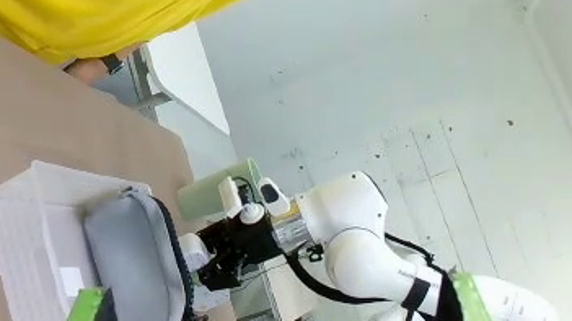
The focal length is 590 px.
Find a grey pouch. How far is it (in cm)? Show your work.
Location: (132, 240)
Endpoints: (99, 278), (180, 251)
Size in pixels = √((180 - 99)² + (278 - 251)²) = 85 px
Actual size ≈ 10.6 cm
Depth = focal length · actual size / size in pixels = 590 · 10.6 / 85 = 73.6 cm
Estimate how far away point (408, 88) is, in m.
2.98
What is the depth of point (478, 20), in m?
3.07
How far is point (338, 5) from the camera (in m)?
2.93
